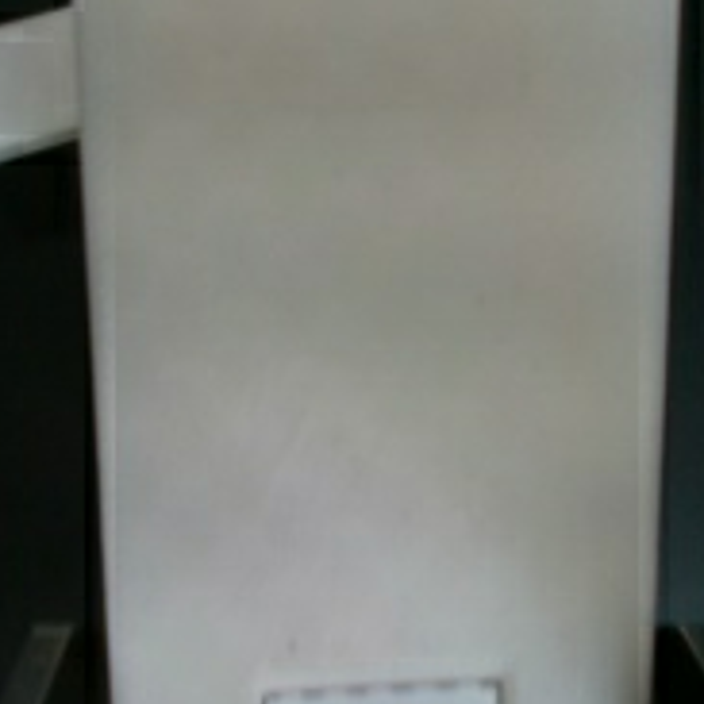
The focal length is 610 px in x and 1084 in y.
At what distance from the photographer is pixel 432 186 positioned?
65 millimetres

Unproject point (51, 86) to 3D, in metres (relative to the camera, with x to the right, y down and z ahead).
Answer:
(-0.094, -0.047, 0.188)

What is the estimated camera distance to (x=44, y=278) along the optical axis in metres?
0.22

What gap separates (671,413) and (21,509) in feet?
0.85

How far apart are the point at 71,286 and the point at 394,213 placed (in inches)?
7.55

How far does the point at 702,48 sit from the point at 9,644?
299 millimetres

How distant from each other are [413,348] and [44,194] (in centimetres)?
19.6

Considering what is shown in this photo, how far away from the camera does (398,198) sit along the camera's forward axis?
0.213 feet

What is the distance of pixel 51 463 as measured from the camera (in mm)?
229

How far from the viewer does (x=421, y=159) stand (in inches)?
2.54

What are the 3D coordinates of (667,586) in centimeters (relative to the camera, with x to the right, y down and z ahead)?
(13.3, 5.6, 26.1)

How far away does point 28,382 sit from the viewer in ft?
0.74

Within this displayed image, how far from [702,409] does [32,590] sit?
27.1 centimetres

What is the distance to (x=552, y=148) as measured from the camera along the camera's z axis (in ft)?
0.21

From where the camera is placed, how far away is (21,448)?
0.23 meters

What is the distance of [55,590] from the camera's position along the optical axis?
23.4 centimetres

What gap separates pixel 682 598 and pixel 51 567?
0.26m

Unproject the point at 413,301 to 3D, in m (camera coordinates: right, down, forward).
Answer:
(0.007, -0.003, 0.066)
